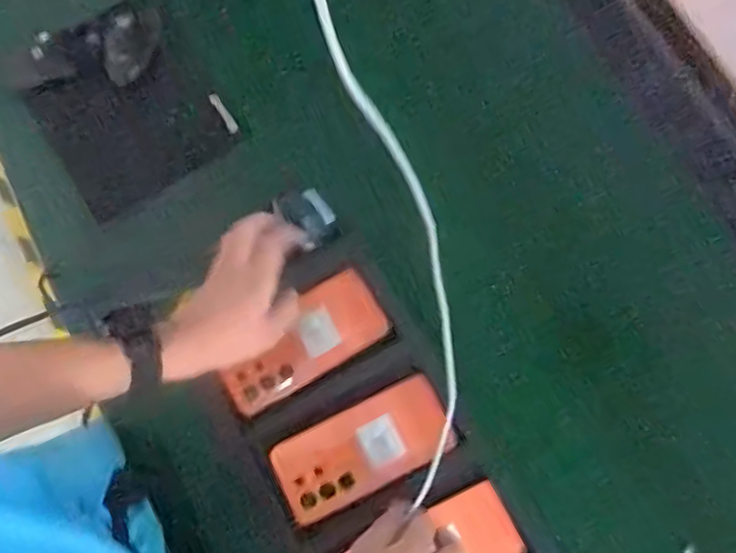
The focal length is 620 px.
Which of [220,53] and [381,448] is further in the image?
[220,53]

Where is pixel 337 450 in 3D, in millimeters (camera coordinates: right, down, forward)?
(-30, 166, 593)

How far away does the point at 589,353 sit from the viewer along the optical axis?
1.896 feet

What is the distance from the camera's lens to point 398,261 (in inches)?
24.78

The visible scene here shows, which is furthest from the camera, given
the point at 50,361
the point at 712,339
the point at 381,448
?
the point at 381,448

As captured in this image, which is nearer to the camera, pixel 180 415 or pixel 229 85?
pixel 180 415

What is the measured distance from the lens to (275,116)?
76.5cm

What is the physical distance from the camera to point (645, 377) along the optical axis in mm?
559

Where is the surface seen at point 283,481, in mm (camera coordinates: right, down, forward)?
(-80, 193, 583)

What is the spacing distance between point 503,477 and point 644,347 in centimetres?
17.5

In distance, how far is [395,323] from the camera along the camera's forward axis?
61.7 cm

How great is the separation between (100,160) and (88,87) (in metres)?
0.085

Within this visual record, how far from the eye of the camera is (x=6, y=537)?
0.272m

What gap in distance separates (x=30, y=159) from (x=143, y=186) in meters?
0.126

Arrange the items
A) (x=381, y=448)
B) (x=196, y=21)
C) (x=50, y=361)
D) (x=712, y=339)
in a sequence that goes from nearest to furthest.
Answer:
(x=50, y=361)
(x=712, y=339)
(x=381, y=448)
(x=196, y=21)

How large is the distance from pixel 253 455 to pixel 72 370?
0.217 meters

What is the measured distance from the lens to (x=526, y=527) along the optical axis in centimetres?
57.0

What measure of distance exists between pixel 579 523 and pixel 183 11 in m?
0.663

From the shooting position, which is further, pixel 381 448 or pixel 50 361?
pixel 381 448

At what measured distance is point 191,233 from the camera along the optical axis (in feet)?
2.575

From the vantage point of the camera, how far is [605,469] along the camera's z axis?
55.8 centimetres

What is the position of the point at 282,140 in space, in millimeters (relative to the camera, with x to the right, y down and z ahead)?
(-107, -168, 769)

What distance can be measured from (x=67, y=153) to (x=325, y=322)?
14.73 inches
